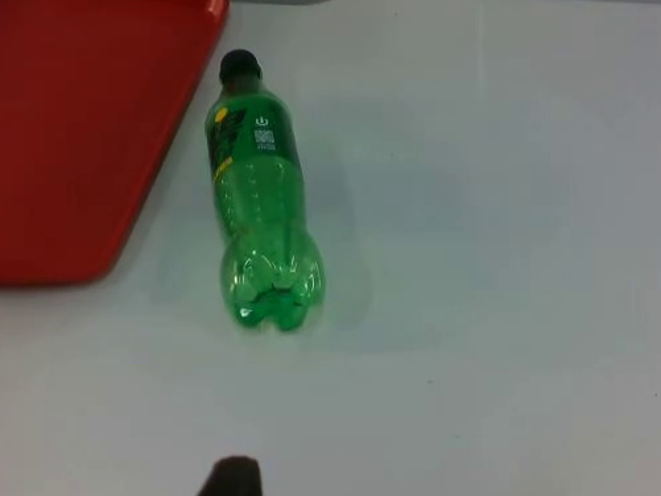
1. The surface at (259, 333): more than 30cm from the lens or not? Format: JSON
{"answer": true}
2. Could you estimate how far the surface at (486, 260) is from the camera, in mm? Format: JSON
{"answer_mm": 528}
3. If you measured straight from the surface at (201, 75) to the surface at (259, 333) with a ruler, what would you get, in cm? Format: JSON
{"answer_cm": 26.3}
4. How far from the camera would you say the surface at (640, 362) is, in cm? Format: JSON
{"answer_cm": 47.5}
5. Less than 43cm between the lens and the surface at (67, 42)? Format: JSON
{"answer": false}
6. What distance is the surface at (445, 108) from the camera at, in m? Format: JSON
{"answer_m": 0.635}
